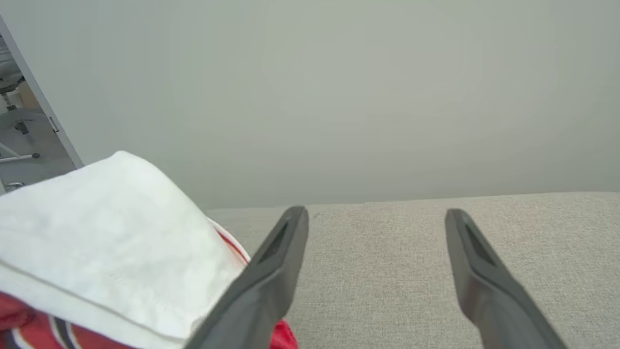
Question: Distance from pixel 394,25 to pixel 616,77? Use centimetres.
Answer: 35.6 centimetres

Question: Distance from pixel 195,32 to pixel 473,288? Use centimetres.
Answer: 66.8 centimetres

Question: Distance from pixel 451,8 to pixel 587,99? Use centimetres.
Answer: 26.7 centimetres

